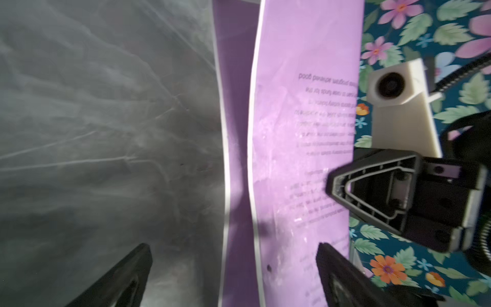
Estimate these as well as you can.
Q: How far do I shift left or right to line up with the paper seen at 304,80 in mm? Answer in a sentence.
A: For the fingers to line up with the paper seen at 304,80, the hand should shift 40 mm right.
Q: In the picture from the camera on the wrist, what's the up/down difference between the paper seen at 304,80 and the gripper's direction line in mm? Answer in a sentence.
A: From the hand camera's perspective, the paper seen at 304,80 is offset from the gripper centerline by 79 mm up.
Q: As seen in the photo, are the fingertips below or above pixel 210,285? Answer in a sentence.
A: In the photo, the fingertips are above pixel 210,285.
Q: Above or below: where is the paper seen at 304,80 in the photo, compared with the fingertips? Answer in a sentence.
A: The paper seen at 304,80 appears above the fingertips in the photo.
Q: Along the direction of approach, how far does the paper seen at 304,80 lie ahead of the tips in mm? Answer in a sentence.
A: Counting only the direction the gripper points, the paper seen at 304,80 is ahead of the jaw tips by 47 mm.
